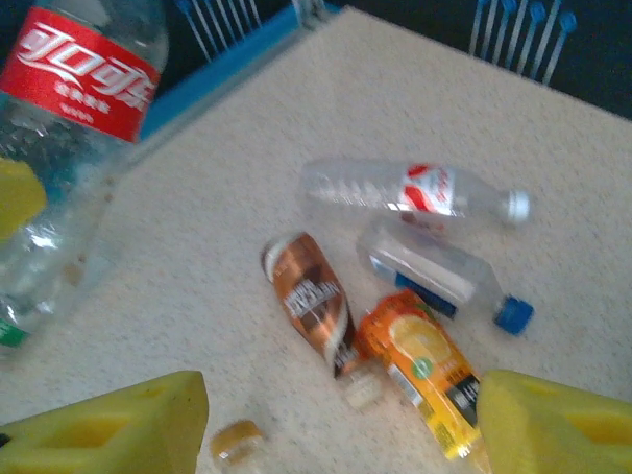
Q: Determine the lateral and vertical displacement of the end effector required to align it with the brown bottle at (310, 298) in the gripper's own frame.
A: left by 2.4 centimeters, down by 13.0 centimeters
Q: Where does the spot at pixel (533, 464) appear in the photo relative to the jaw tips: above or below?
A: below
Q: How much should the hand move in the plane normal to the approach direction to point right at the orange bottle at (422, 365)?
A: right by 6.5 centimeters, down by 15.2 centimeters
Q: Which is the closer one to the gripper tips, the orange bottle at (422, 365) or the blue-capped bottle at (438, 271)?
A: the orange bottle
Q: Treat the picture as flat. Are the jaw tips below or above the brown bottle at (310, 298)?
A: below
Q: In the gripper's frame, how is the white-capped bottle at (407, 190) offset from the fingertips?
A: right by 6.6 centimeters, down by 6.0 centimeters, forward by 30.5 centimeters
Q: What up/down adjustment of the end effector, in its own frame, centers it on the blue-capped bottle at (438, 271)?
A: down by 11.2 centimeters
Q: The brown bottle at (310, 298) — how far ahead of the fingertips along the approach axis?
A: 22.7 centimeters
